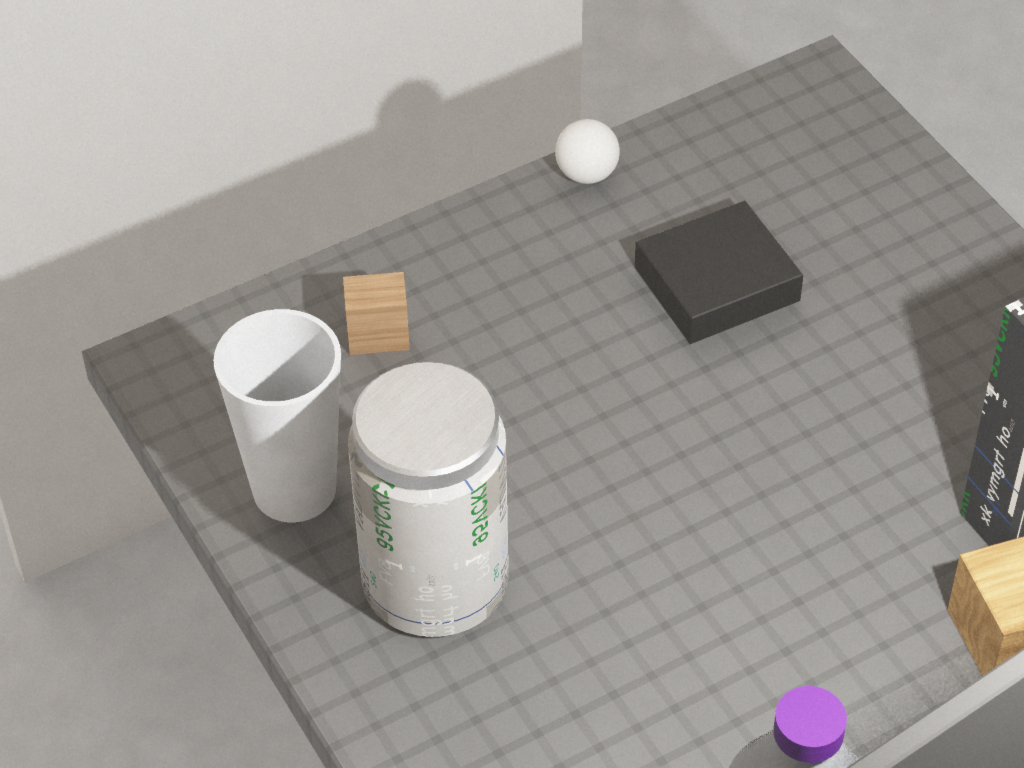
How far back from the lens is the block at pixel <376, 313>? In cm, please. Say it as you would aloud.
One hundred forty-one centimetres
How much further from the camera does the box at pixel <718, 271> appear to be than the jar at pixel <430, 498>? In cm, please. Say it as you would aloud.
Twenty-three centimetres
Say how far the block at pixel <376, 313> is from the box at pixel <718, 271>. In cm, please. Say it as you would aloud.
Twenty centimetres
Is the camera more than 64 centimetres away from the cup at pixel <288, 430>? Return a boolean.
True
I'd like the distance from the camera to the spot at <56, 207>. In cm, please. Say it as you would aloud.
One hundred eighty-two centimetres
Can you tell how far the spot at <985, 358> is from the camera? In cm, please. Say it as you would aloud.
One hundred forty-three centimetres
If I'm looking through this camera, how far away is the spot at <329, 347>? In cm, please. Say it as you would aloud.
One hundred thirty centimetres
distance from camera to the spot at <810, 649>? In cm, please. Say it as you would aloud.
One hundred thirty centimetres
